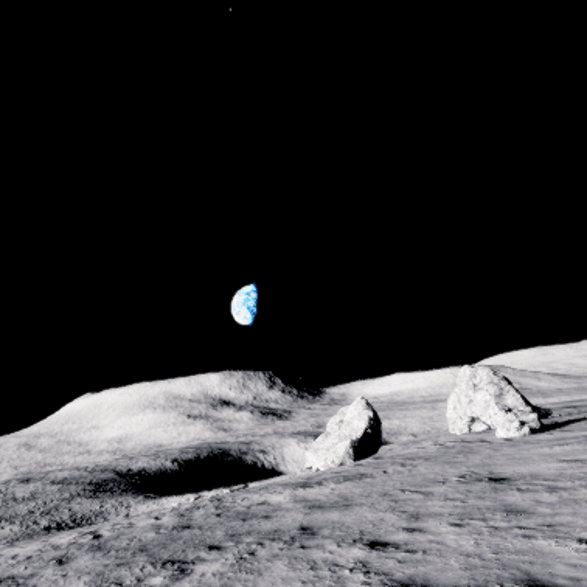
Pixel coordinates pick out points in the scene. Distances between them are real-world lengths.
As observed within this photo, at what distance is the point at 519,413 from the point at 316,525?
17.3 m

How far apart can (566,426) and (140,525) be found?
20.5 meters

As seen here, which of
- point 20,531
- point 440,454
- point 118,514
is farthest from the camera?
point 118,514

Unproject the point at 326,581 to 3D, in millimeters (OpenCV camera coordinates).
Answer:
(477, 4195, 6708)

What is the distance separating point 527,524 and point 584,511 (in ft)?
3.56

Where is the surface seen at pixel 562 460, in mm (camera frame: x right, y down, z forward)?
(7555, 4844, 13843)

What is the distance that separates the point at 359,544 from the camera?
843cm

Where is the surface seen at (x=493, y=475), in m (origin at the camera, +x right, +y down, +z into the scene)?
(5.47, 5.15, 13.39)

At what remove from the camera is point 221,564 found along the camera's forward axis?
8.49 meters

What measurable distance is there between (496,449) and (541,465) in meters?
5.73

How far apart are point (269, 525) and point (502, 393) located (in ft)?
115

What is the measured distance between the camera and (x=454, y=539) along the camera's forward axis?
7.85 m

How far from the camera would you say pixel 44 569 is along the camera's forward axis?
10549 mm

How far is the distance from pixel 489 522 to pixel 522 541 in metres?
1.35

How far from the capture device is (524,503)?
9578 millimetres

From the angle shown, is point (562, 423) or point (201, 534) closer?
point (201, 534)

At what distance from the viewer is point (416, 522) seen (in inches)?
372

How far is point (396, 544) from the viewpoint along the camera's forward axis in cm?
807

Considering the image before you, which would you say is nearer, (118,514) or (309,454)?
(309,454)

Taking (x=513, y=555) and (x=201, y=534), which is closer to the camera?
(x=513, y=555)

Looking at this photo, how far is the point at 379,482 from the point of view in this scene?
15689 millimetres

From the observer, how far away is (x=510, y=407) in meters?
40.4

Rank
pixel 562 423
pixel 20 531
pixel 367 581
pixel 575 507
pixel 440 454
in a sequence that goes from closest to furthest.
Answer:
1. pixel 367 581
2. pixel 575 507
3. pixel 440 454
4. pixel 562 423
5. pixel 20 531
